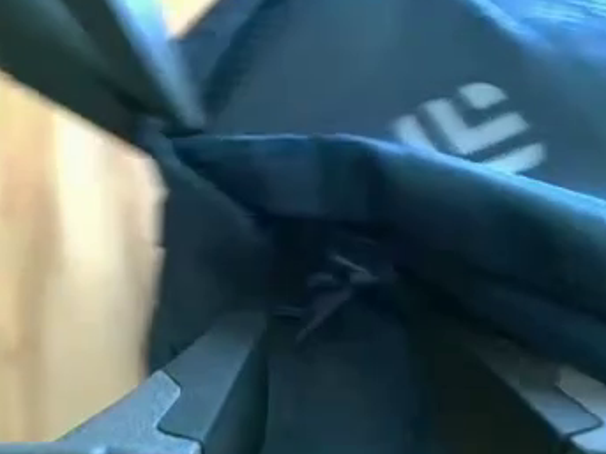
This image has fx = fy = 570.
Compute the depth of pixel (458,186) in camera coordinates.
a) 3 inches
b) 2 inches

a

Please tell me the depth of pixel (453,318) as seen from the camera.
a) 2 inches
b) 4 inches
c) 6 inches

b

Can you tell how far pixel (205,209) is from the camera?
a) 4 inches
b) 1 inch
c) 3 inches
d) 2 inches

a

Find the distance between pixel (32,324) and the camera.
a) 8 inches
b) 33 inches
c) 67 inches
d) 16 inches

a

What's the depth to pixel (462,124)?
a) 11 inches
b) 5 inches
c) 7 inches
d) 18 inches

b

